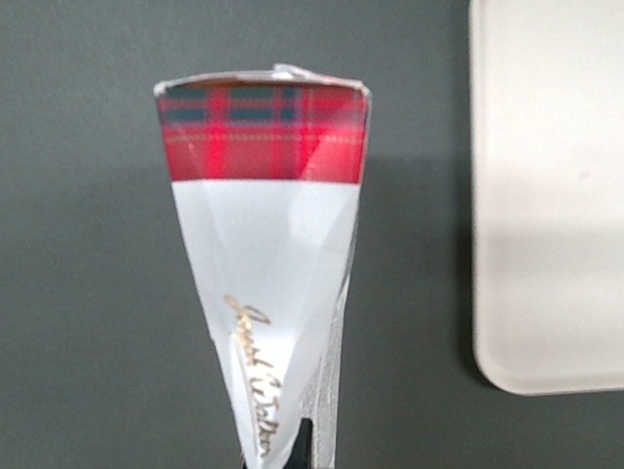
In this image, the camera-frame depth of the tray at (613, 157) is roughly 12.6 in.
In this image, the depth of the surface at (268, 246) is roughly 4.7 in.
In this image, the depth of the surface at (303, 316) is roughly 4.7 in.
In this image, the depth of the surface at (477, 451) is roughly 13.9 in.
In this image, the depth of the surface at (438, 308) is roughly 13.3 in.
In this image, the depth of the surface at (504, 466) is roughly 14.0 in.
